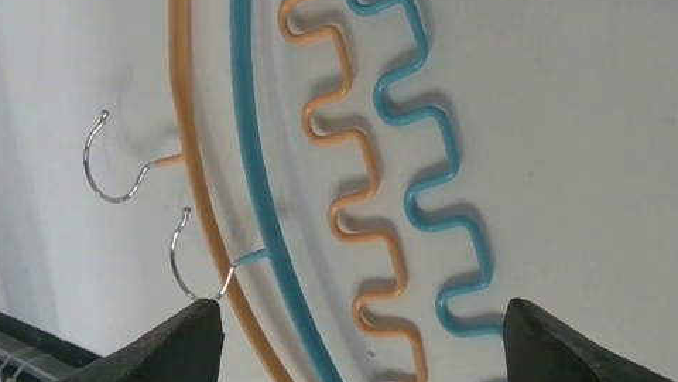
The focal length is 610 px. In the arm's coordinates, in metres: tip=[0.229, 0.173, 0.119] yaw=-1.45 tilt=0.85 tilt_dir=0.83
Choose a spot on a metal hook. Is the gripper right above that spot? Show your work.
Metal hook: pixel (171, 160)
Spot straight below the gripper: (534, 219)
Offset right in the image ≈ -0.215 m
Offset up in the image ≈ 0.003 m
Image right, in the arm's axes = (cos(yaw), sin(yaw)) = (cos(-1.45), sin(-1.45)) = (0.121, -0.993)
Image up, in the arm's axes = (-sin(yaw), cos(yaw)) = (0.993, 0.121)
Move = offset right * image right + offset up * image up = -0.215 * (0.121, -0.993) + 0.003 * (0.993, 0.121) = (-0.023, 0.214) m
Goal = tip + move = (0.229, 0.173) + (-0.023, 0.214) = (0.206, 0.387) m
Distance to move = sqrt((-0.023)^2 + 0.214^2) = 0.215 m
Lined up (within 0.02 m)? 0.215 >= 0.02, so no
